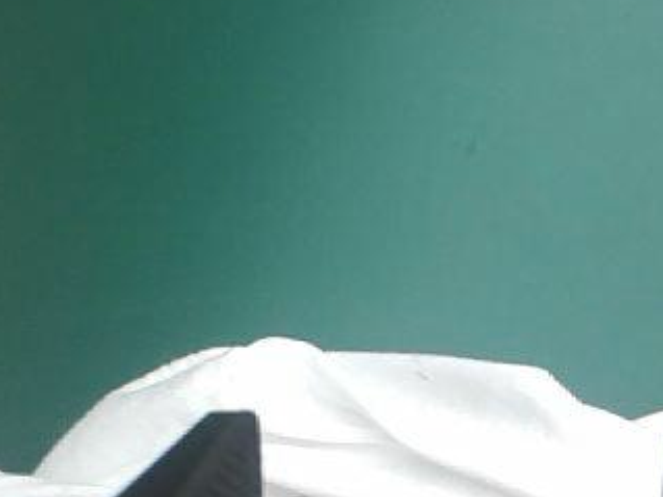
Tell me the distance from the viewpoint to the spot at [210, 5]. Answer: Maybe 37.3 cm.
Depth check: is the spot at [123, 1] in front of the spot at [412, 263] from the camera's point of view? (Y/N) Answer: N
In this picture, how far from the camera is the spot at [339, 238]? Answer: It's about 32.8 cm away.
